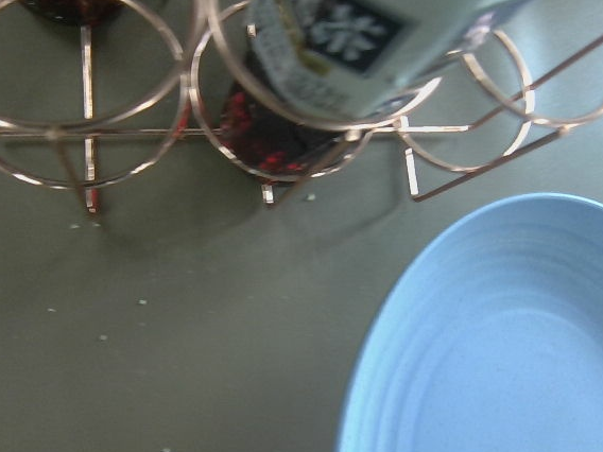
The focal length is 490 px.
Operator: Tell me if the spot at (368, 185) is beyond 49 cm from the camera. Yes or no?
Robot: no
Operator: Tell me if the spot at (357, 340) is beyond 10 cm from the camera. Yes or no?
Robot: yes
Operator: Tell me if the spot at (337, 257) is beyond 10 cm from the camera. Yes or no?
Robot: yes
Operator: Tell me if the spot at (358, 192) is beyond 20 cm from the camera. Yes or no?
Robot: yes
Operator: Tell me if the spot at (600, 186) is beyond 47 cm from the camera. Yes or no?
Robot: no
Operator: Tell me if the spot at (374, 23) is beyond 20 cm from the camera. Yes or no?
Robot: no
